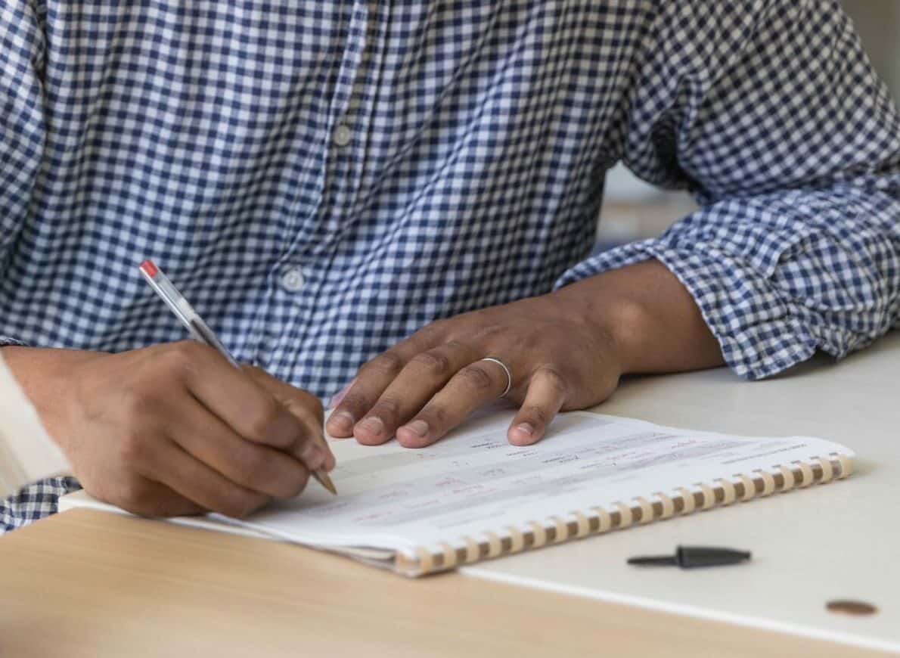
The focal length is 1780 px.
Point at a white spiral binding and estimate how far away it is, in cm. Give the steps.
Location: (628, 515)
Endpoints: (397, 566), (851, 464)
Span in the image = √((851 − 397)² + (566 − 464)²) = 465 px
Real span ≈ 20.3 cm
Depth = focal length × real span ÷ span in the image = 1780 × 20.3 ÷ 465 = 77.7 cm
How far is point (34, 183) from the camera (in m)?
1.076
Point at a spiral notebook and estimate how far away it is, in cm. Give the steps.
Location: (525, 486)
Endpoints: (60, 507), (848, 454)
Span in the image = √((848 − 60)² + (507 − 454)²) = 790 px
Real span ≈ 36.1 cm
Depth = focal length × real span ÷ span in the image = 1780 × 36.1 ÷ 790 = 81.3 cm
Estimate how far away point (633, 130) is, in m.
1.247
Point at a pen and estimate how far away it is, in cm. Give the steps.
Location: (200, 331)
Endpoints: (143, 263), (336, 493)
Span in the image = √((336 − 143)² + (493 − 263)²) = 300 px
Real span ≈ 14.3 cm
Depth = focal length × real span ÷ span in the image = 1780 × 14.3 ÷ 300 = 84.8 cm
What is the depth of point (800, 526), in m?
0.786
